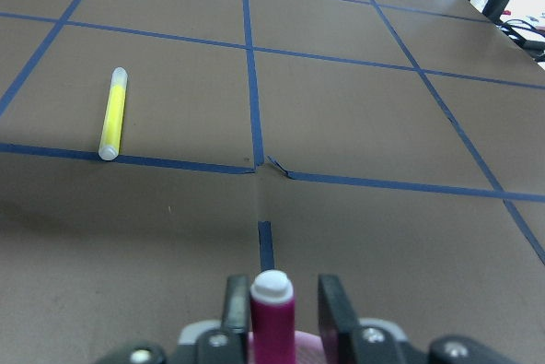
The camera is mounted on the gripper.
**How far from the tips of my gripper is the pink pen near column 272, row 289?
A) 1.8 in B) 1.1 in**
B

